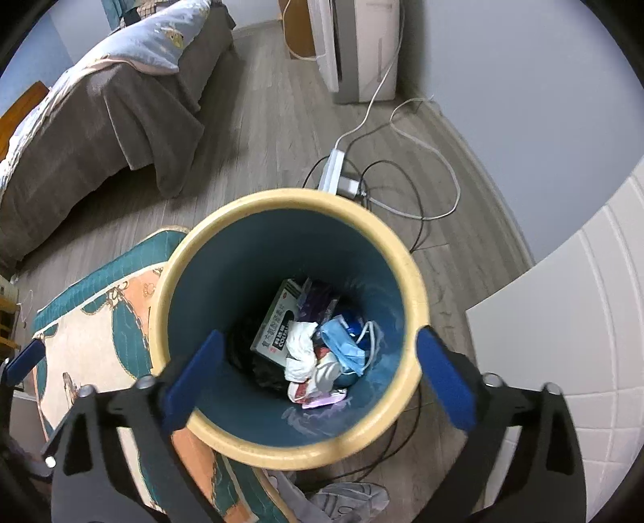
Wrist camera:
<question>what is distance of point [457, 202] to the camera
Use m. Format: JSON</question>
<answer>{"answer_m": 0.522}</answer>
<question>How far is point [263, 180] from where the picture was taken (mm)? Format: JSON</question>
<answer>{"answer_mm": 613}</answer>
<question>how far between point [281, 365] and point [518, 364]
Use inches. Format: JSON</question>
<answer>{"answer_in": 13.8}</answer>
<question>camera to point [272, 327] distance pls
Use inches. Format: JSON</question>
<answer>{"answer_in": 13.4}</answer>
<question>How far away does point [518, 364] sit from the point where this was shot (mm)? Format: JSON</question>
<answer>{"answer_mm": 245}</answer>
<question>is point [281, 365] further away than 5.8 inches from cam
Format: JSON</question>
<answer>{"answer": true}</answer>
